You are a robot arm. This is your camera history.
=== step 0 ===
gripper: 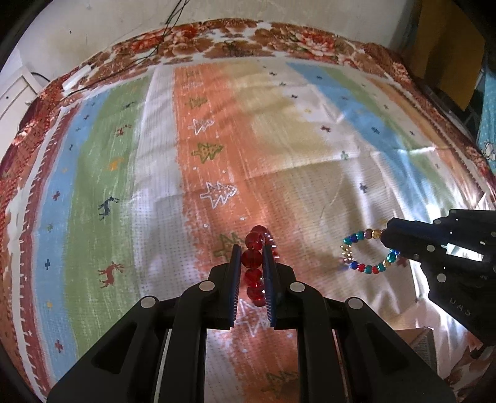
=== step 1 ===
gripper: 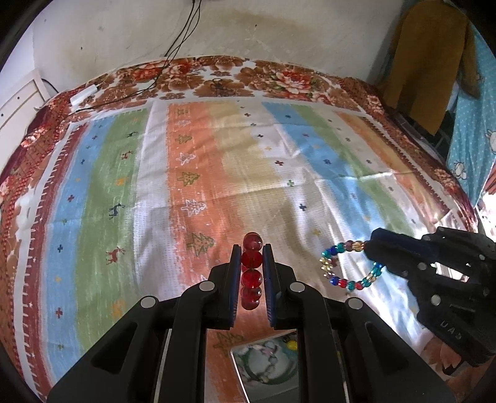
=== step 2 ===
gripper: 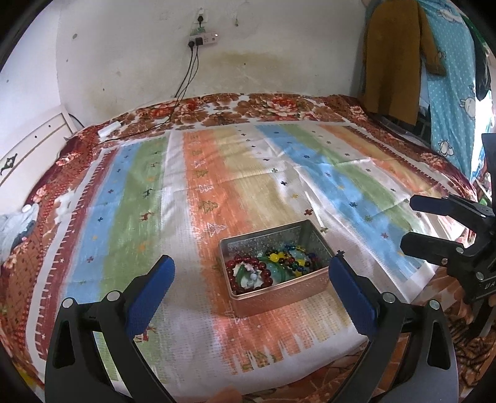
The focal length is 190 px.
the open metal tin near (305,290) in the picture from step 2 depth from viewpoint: 22 cm
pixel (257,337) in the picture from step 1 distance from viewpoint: 20 cm
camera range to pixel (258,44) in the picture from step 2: 82 cm
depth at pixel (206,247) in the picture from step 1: 27 cm
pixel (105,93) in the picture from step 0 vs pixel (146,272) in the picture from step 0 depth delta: 17 cm
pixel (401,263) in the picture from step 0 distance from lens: 18 cm
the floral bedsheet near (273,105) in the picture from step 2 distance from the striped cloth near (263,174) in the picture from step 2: 67 cm
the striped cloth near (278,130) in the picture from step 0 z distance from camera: 27 cm
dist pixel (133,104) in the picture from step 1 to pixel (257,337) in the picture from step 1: 72 cm
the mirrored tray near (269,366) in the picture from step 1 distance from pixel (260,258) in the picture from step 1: 18 cm
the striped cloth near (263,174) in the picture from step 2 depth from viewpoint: 49 cm
